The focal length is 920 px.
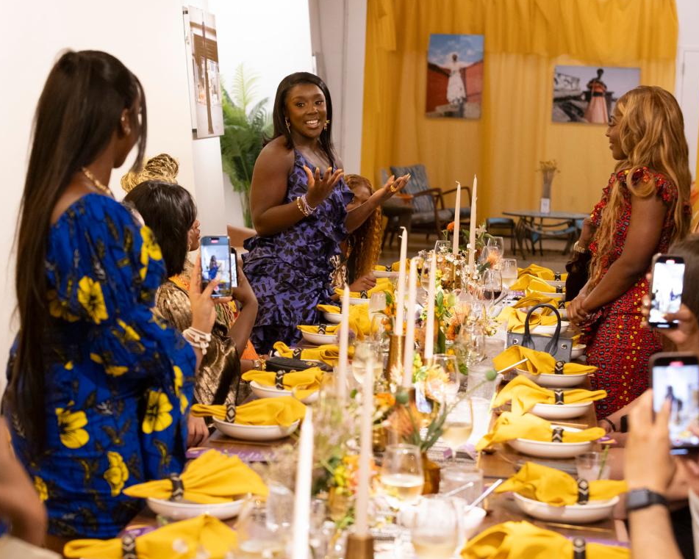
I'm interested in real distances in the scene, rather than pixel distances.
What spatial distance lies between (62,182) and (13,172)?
1.68m

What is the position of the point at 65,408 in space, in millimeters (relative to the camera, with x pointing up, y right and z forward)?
(-260, -571, 1851)

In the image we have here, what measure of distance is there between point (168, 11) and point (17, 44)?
1897 mm

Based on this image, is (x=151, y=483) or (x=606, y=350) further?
(x=606, y=350)

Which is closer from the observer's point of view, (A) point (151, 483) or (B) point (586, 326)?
(A) point (151, 483)

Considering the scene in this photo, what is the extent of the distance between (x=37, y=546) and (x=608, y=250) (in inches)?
102

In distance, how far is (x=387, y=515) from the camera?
1719 mm

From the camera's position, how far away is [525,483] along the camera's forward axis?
5.77ft

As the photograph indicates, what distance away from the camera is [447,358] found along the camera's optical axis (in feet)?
6.68

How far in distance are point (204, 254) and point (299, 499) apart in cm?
143

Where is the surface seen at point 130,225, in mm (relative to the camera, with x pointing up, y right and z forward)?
(106, -434, 1828)

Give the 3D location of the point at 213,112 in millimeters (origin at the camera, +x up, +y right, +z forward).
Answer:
(1111, -905, 6139)

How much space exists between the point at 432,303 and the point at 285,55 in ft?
23.2

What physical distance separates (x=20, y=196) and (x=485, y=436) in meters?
2.09

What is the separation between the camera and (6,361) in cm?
334

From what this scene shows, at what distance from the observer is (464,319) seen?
2836mm

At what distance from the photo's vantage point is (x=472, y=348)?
2.65m

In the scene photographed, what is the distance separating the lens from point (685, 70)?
466 inches

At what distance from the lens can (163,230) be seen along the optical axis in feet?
8.56

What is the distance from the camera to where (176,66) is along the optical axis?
516 cm

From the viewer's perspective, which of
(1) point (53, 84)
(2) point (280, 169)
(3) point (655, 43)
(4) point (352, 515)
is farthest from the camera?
(3) point (655, 43)

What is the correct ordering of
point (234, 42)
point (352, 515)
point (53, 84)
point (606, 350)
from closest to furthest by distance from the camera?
point (352, 515)
point (53, 84)
point (606, 350)
point (234, 42)
